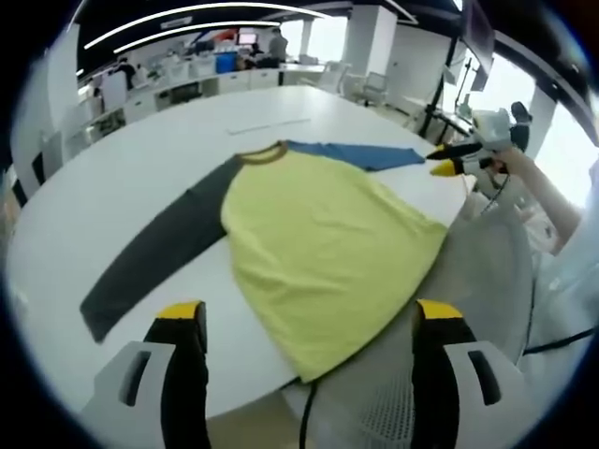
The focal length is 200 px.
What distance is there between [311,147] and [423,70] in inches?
186.20

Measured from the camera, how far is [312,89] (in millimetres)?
1076

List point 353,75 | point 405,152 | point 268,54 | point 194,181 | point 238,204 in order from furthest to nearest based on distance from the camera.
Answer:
point 268,54
point 353,75
point 405,152
point 194,181
point 238,204

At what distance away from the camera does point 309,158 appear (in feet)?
1.481

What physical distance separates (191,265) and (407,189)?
462 mm

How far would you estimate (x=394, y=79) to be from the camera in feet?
11.756

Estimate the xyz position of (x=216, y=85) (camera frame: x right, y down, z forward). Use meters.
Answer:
(-1.081, -1.588, 1.777)

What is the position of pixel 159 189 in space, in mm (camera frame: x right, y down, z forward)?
(-315, -64, 333)

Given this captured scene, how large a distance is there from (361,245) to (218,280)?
0.216m

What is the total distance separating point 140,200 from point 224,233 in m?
0.231

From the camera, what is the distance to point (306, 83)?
195.8cm

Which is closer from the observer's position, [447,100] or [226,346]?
[226,346]

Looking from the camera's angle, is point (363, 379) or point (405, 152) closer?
point (363, 379)

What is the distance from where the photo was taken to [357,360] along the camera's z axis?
18.4 cm

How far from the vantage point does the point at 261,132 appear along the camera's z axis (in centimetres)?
53.5

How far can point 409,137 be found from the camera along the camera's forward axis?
690 mm

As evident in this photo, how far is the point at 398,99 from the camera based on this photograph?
12.548 feet

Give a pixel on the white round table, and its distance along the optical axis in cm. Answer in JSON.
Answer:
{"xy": [140, 178], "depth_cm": 35.1}
